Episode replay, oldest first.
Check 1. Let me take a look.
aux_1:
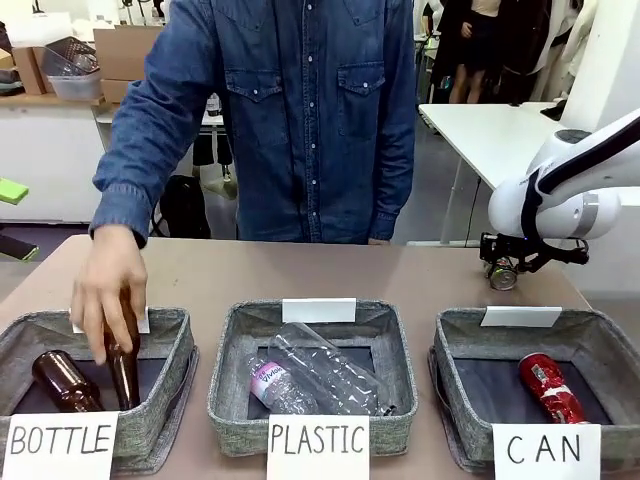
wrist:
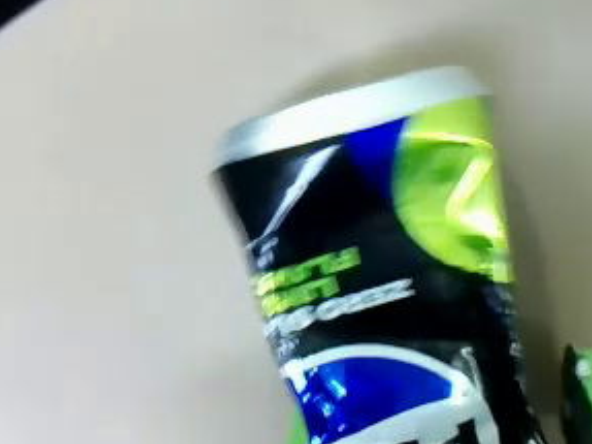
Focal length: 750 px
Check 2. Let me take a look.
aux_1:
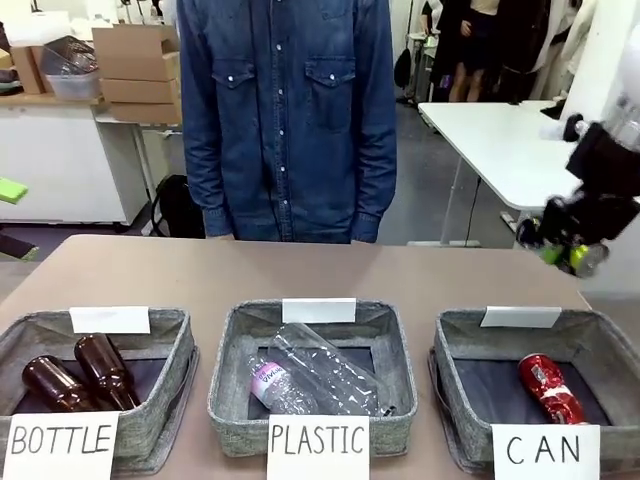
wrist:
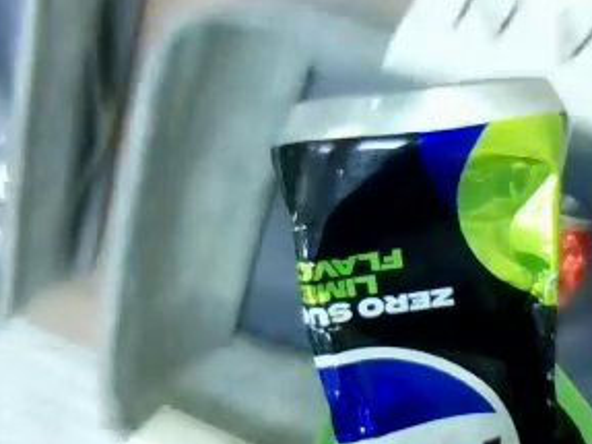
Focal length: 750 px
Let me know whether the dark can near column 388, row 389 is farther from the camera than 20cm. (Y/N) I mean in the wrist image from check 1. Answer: N.
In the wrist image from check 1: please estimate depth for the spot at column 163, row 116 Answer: About 16.9cm from the camera.
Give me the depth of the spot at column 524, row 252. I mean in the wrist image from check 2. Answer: The camera is 10.8cm from the spot at column 524, row 252.
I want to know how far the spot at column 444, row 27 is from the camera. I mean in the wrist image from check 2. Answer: About 26.8cm from the camera.
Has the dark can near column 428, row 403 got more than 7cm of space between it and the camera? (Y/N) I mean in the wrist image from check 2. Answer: Y.
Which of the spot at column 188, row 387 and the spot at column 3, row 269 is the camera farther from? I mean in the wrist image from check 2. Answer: It's the spot at column 188, row 387.
